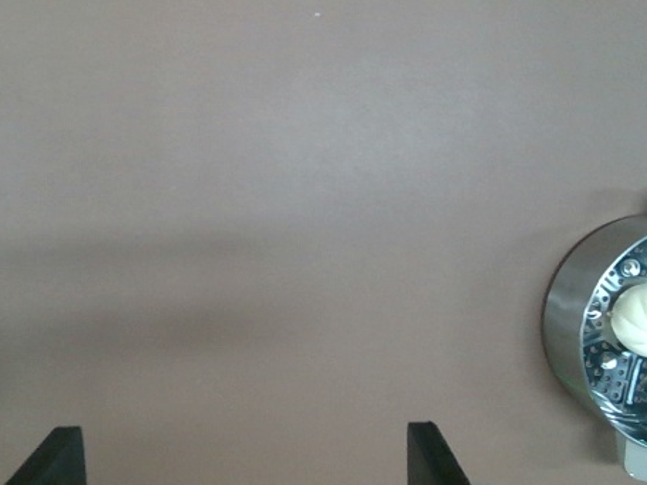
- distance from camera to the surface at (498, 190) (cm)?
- 60.0cm.
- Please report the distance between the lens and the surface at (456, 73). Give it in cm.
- 58.0cm.
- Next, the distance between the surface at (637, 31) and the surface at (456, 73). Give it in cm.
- 19.5cm.
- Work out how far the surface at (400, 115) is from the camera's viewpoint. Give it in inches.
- 22.9in.
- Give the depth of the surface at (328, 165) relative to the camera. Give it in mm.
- 582mm.
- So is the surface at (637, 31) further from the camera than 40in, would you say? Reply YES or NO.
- NO.
